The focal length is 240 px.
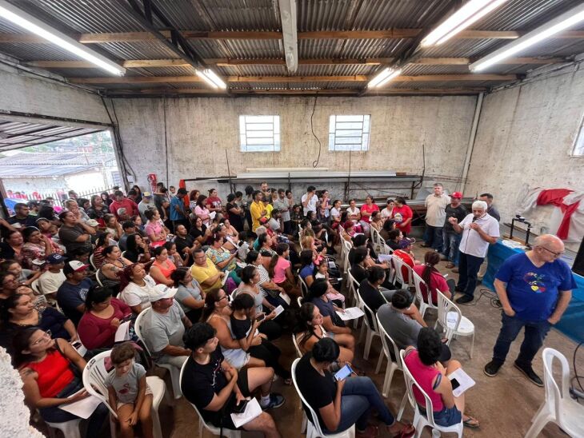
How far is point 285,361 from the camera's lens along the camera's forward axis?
3330mm

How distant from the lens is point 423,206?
770 centimetres

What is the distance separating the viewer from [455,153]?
29.3 feet

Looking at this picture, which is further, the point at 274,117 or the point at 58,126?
the point at 274,117

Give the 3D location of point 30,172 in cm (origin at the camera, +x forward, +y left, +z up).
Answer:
(1509, 1645, 295)

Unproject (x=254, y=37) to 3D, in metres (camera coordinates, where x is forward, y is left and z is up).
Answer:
(4.35, 0.69, 3.29)

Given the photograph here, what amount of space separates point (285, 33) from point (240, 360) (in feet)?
13.8

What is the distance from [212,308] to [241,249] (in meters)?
1.76

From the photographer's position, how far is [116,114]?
8375 millimetres

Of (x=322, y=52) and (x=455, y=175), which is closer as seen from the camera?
(x=322, y=52)

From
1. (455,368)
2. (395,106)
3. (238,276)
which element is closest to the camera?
(455,368)

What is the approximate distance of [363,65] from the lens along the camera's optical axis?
596 centimetres

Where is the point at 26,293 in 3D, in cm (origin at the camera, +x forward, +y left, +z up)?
(234, 260, -73)

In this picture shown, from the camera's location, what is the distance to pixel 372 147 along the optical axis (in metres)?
8.95

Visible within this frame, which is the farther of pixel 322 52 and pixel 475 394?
pixel 322 52

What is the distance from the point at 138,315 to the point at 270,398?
179cm

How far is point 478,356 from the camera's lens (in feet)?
11.0

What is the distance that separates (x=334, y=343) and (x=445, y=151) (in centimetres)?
954

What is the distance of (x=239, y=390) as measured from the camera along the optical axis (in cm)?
223

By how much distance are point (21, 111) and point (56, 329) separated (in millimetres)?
5709

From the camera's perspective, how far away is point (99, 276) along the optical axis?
337cm

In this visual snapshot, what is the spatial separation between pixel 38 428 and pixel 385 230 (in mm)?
5692

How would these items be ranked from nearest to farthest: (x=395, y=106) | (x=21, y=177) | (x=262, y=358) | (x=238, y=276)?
(x=262, y=358), (x=238, y=276), (x=395, y=106), (x=21, y=177)
